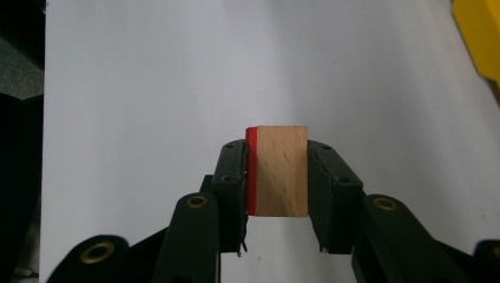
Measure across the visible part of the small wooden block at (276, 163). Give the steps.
True size ≈ 2.8 cm
Opposite edges: (276, 126), (276, 216)
Apparent size = 216 - 126 = 90 px
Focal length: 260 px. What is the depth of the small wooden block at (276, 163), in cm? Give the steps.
Distance = focal length × true size / apparent size = 260 × 2.8 / 90 = 8.1 cm
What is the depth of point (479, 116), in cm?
15.6
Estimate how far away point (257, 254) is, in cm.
14.7
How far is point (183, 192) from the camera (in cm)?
15.8
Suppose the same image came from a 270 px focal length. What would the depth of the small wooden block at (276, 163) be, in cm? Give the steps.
Distance = focal length × true size / apparent size = 270 × 2.8 / 90 = 8.4 cm
